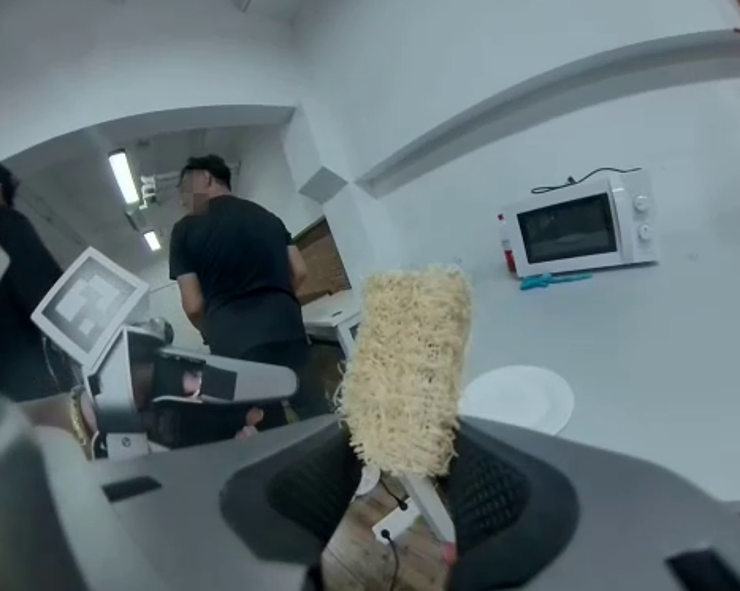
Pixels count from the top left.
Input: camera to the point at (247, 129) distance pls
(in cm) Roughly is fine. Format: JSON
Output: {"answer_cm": 244}
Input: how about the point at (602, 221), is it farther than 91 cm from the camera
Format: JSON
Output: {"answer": false}
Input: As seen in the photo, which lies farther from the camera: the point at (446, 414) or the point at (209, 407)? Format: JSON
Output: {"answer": "point at (209, 407)"}
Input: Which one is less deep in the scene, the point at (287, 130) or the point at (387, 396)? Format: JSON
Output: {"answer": "point at (387, 396)"}
